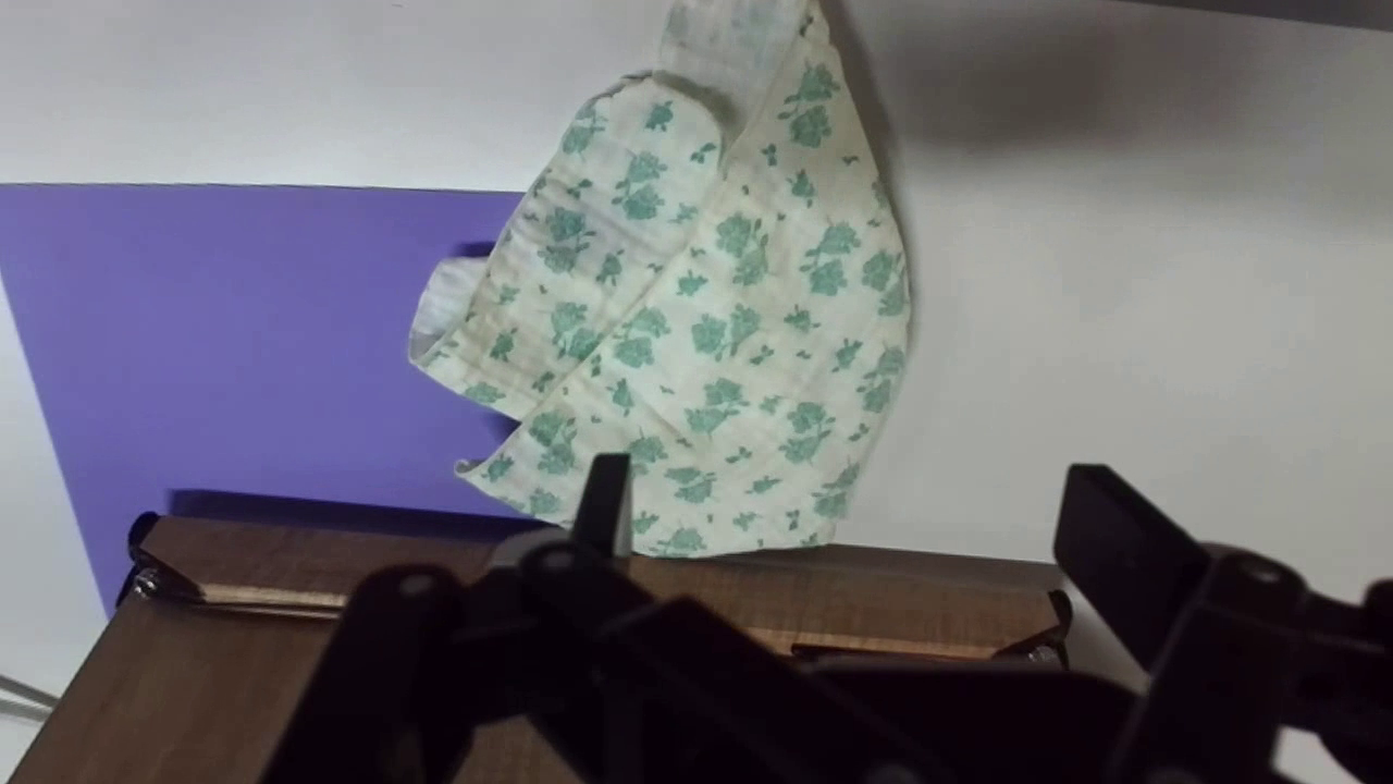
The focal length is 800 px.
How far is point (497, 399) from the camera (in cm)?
31.2
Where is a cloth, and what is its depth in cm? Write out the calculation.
Location: (679, 328)
Edges: (524, 199), (905, 351)
Size in pixels = sqrt((905 - 524)^2 + (351 - 199)^2) = 410 px
Actual size ≈ 15.8 cm
Distance from the camera = focal length * actual size / size in pixels = 800 * 15.8 / 410 = 30.8 cm
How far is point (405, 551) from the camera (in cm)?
34.1
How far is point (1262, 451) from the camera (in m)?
0.350
